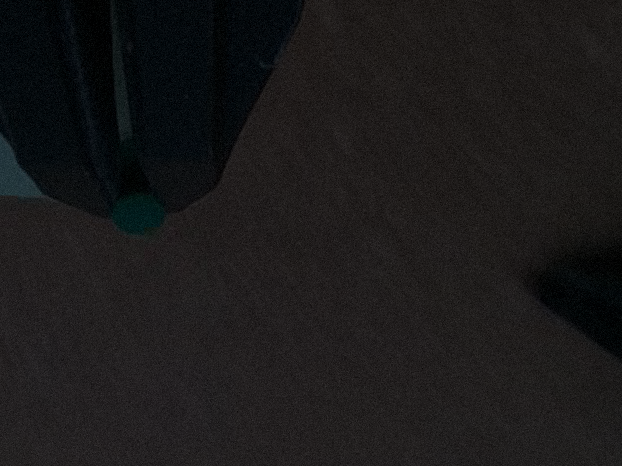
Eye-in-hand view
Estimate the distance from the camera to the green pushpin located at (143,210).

About 9.7 centimetres.

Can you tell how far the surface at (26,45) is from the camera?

About 6.3 centimetres.

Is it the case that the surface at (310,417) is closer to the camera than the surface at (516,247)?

Nope.

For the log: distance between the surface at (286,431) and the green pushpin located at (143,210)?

About 10.9 centimetres.

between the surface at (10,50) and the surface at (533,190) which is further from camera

The surface at (533,190).

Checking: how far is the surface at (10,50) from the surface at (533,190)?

About 10.8 centimetres.

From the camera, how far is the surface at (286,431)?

About 19.2 centimetres.

